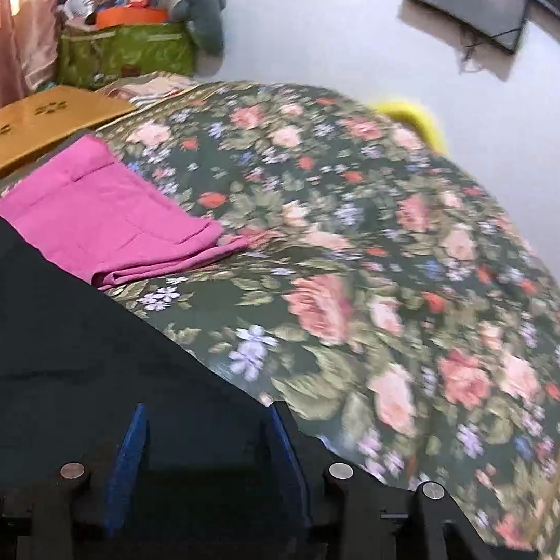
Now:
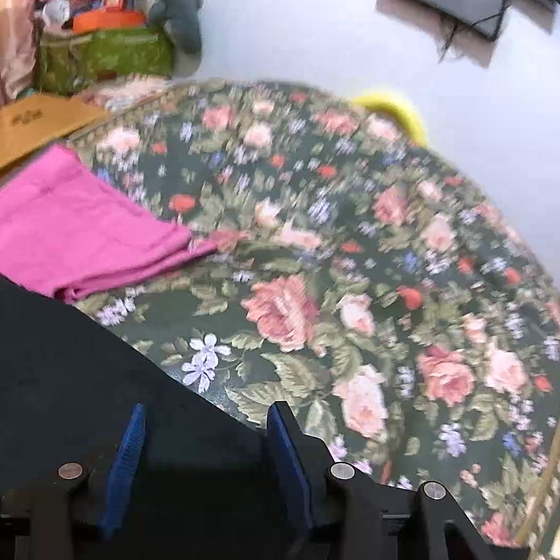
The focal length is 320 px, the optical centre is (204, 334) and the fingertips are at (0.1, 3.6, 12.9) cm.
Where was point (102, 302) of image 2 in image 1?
[141, 288]
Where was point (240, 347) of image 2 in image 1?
[284, 339]
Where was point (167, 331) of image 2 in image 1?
[213, 320]
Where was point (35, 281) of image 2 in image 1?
[66, 266]
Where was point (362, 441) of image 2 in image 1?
[393, 434]
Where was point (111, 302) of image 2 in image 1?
[152, 289]
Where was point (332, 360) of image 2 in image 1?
[366, 356]
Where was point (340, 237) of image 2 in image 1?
[365, 241]
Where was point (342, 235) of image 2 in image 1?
[367, 239]
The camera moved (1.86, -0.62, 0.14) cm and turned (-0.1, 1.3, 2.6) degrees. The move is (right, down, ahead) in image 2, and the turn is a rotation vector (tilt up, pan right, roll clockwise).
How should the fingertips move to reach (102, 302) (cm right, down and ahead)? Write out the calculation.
In image 1: (141, 288)
Lens distortion: too large to triangulate
Depth by eye ≈ 18.0 cm
Right of the camera ≈ -6.0 cm
Down from the camera ≈ -1.9 cm
From the fingertips = (right, down, depth) − fingertips = (-6.0, -1.9, 18.0) − (0.1, 3.6, 12.9) = (-6.1, -5.5, 5.1) cm
Between the fingers? no
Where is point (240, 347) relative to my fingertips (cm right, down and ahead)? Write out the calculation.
In image 1: (284, 339)
Lens distortion: small
Corrected for the turn = (284, 339) rotated by (0.1, -1.3, -2.6) degrees = (276, 335)
Shift in x = 276 − 240 = 36 px
Pixels from centre = 276 − 204 = 72 px
Depth = (focal length × move right − pixels from centre × move ahead) / shift = (320 × 1.86 − 72 × 0.14) / 36 = (595.2 − 10.08) / 36 = 585.12 / 36 = 16.3 cm
Right of the camera = (x − centre x) × depth / focal length = (240 − 204) × 16.3 / 320 = 1.8 cm
Down from the camera = (y − centre y) × depth / focal length = (347 − 334) × 16.3 / 320 = 0.7 cm
From the fingertips = (right, down, depth) − fingertips = (1.8, 0.7, 16.3) − (0.1, 3.6, 12.9) = (1.7, -2.9, 3.4) cm
Between the fingers? no
